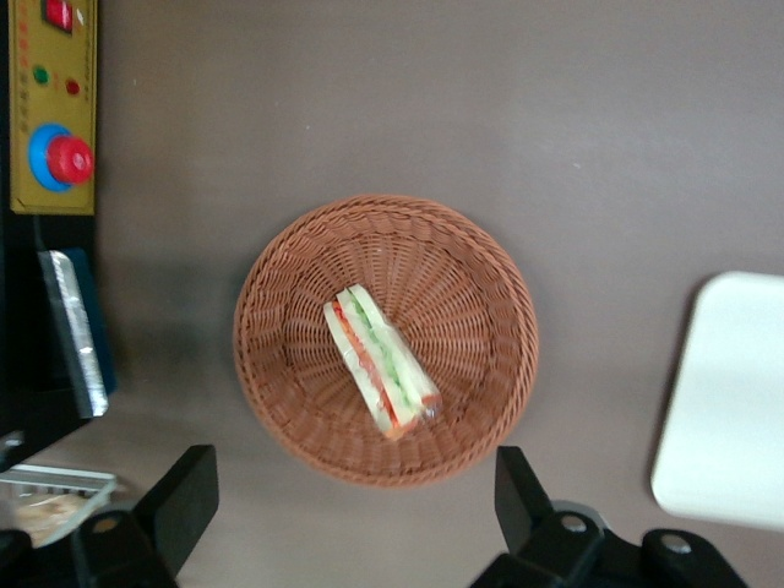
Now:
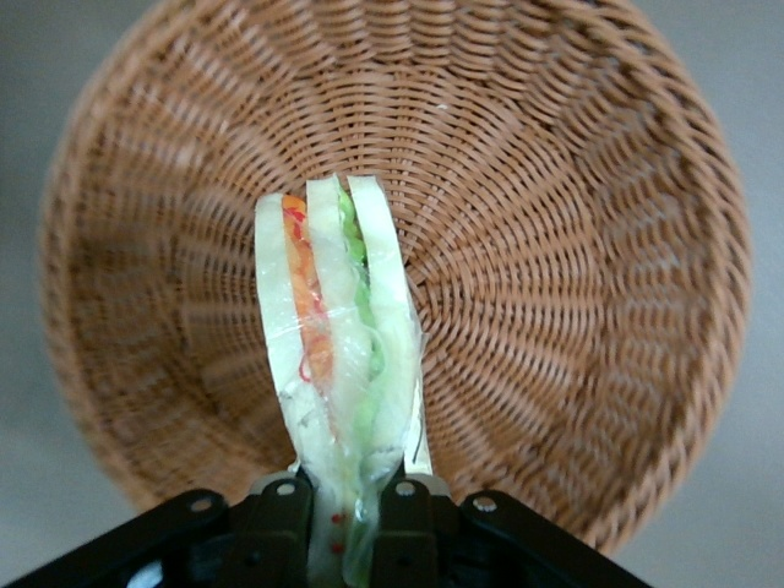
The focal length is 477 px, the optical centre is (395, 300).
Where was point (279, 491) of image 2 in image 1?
on the gripper
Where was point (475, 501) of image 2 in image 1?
on the gripper
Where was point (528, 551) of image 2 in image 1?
on the gripper
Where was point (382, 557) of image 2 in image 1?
on the gripper
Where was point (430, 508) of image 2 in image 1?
on the gripper
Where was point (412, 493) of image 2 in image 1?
on the gripper
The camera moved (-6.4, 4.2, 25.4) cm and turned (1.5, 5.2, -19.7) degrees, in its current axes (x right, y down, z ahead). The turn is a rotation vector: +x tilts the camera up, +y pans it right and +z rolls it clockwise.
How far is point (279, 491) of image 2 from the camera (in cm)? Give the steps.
Same point in image 1: it moves with the camera, so can't triangulate
Estimated depth ≈ 11.5 cm
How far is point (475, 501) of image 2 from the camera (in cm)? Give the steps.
Same point in image 1: it moves with the camera, so can't triangulate
Estimated depth ≈ 11.0 cm
